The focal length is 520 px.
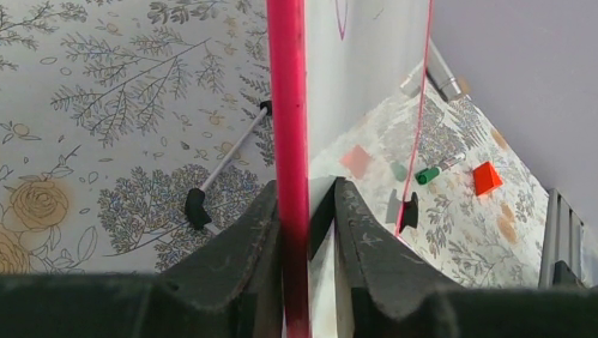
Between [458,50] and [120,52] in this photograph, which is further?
[458,50]

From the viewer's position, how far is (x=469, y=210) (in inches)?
23.20

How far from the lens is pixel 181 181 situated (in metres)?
0.331

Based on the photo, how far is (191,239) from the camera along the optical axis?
12.31 inches

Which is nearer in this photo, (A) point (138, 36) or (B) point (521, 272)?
(A) point (138, 36)

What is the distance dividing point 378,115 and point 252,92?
251 millimetres

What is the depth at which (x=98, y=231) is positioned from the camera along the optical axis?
276mm

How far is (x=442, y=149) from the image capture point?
633 millimetres

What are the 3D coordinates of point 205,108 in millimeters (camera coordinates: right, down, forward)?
(-69, -45, 382)

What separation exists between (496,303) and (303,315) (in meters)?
0.094

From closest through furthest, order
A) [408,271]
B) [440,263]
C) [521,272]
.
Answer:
[408,271]
[440,263]
[521,272]

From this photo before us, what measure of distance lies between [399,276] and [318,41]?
5.2cm

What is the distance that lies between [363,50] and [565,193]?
2.678 ft

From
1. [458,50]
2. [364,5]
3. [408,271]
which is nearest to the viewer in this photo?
[408,271]

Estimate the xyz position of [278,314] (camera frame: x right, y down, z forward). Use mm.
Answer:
(-4, 30, 111)

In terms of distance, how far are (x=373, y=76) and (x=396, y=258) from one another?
0.327 ft

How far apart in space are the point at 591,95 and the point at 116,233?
75.4cm

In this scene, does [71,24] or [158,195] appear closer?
[158,195]

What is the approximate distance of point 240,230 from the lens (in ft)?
0.342

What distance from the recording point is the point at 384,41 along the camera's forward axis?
0.189 metres

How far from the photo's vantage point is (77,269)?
258 mm

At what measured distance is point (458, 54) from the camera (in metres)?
0.836

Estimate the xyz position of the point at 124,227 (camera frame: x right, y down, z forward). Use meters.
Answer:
(-0.095, 0.031, 0.287)
